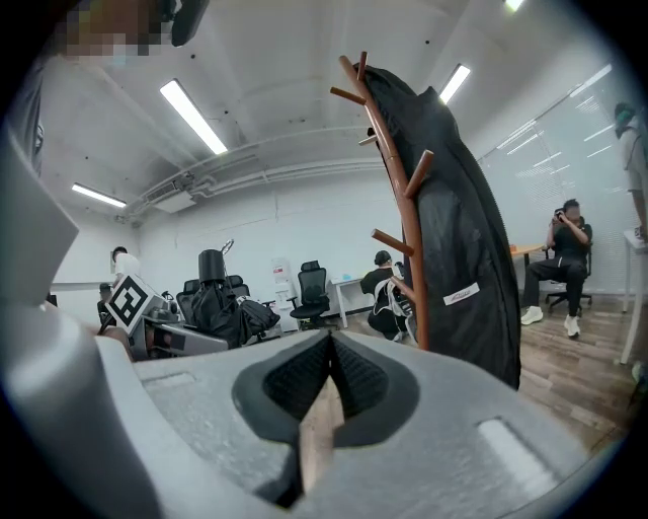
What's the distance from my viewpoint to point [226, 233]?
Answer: The distance between the camera and point [226, 233] comes out to 2.85 metres.
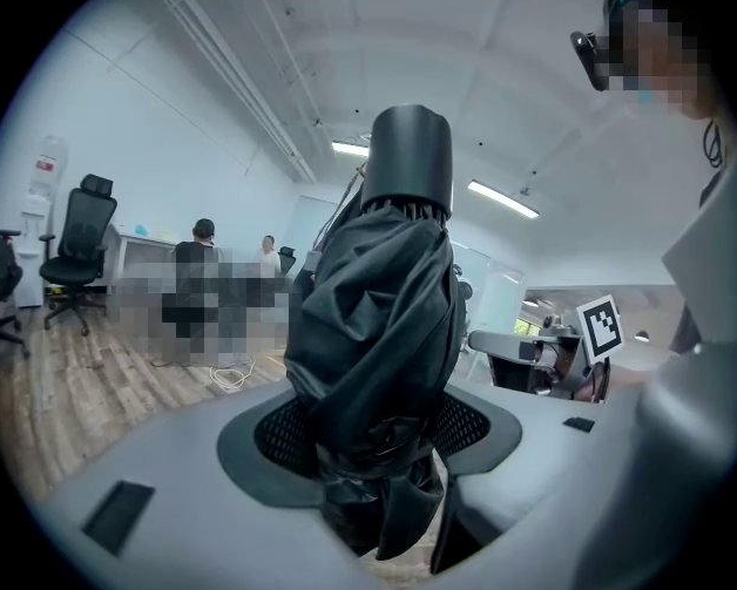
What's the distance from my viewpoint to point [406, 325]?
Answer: The distance between the camera and point [406, 325] comes out to 0.07 metres.
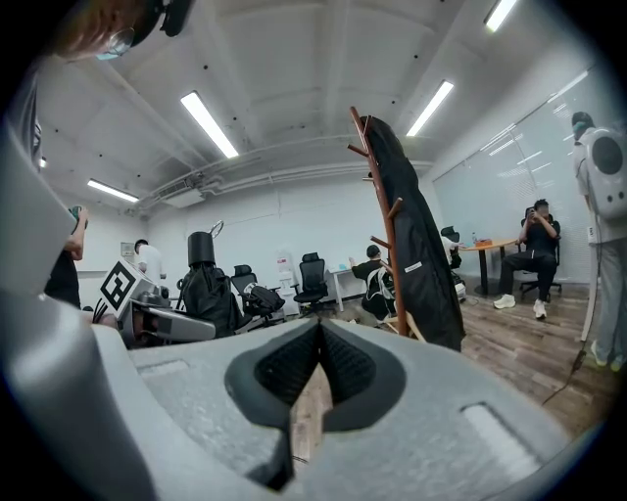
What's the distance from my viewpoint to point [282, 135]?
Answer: The distance between the camera and point [282, 135] comes out to 2.81 metres.
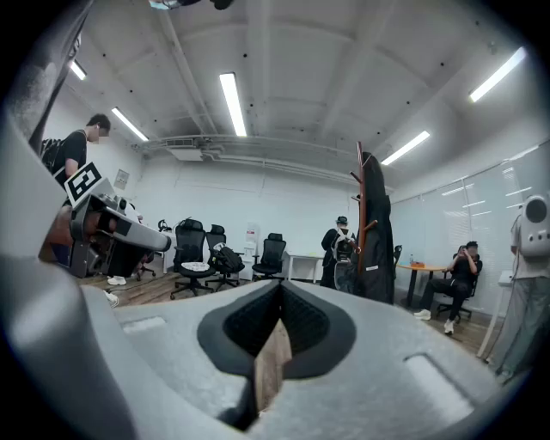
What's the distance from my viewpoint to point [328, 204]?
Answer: The distance between the camera and point [328, 204] comes out to 3.46 metres.
